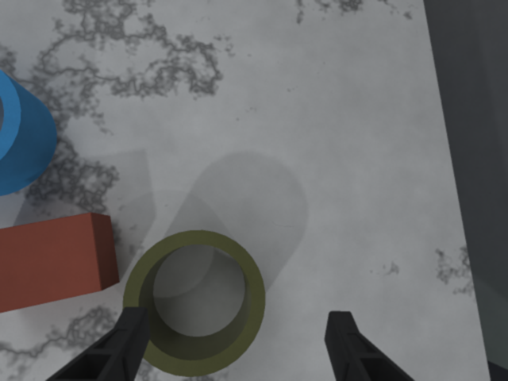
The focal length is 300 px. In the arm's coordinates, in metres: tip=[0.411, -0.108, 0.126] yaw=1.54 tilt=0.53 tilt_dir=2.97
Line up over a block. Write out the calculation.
Block: at (56, 260)
Spot straight below the gripper: (226, 274)
Error right in the picture ≈ -0.117 m
Error up in the picture ≈ 0.012 m
Picture right, in the arm's axes = (cos(yaw), sin(yaw)) = (cos(1.54), sin(1.54)) = (0.031, 1.000)
Picture up, in the arm's axes = (-sin(yaw), cos(yaw)) = (-1.000, 0.031)
Move = error right × picture right + error up × picture up = -0.117 × (0.031, 1.000) + 0.012 × (-1.000, 0.031) = (-0.016, -0.117) m
Goal = tip + move = (0.411, -0.108) + (-0.016, -0.117) = (0.395, -0.225) m
Length of the move = √((-0.016)² + (-0.117)²) = 0.118 m
Lined up before moving (within 0.02 m)? 0.118 ≥ 0.02, so no
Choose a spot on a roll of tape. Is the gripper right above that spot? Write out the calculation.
Roll of tape: at (190, 348)
Spot straight below the gripper: (226, 274)
Error right in the picture ≈ -0.024 m
Error up in the picture ≈ -0.050 m
Picture right, in the arm's axes = (cos(yaw), sin(yaw)) = (cos(1.54), sin(1.54)) = (0.031, 1.000)
Picture up, in the arm's axes = (-sin(yaw), cos(yaw)) = (-1.000, 0.031)
Move = error right × picture right + error up × picture up = -0.024 × (0.031, 1.000) + (-0.050) × (-1.000, 0.031) = (0.049, -0.026) m
Goal = tip + move = (0.411, -0.108) + (0.049, -0.026) = (0.460, -0.134) m
Length of the move = √(0.049² + (-0.026)²) = 0.055 m
Lined up (within 0.02 m)? 0.055 ≥ 0.02, so no
